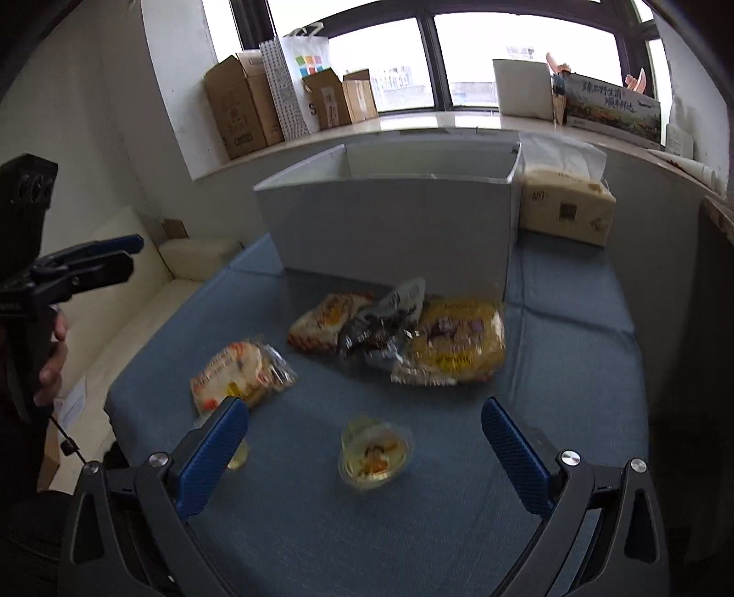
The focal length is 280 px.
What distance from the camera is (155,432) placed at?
0.215 m

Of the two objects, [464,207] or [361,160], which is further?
[361,160]

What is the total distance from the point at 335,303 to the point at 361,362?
67 mm

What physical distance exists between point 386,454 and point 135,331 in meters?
1.183

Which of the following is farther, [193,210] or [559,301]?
[193,210]

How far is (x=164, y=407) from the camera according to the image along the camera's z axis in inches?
9.36

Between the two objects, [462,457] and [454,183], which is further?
[454,183]

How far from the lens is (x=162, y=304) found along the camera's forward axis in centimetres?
97.9

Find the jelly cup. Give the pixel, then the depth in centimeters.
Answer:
(374,453), 16.1 centimeters

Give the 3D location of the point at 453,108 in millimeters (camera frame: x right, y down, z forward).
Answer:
(325, -740, 752)

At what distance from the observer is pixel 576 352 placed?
0.611ft

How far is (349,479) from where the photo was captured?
0.538 feet

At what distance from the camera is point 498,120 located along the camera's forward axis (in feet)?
1.506

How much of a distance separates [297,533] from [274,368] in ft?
0.452

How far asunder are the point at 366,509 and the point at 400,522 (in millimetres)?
24

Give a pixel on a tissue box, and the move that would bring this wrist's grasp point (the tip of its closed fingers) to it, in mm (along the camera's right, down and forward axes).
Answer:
(567, 202), offset (261, -184, 138)

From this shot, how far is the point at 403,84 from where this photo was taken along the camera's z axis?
2.547 feet

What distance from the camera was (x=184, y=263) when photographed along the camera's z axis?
102.4 centimetres

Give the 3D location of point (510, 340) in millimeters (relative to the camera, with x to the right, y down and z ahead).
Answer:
(126, 18, 214)
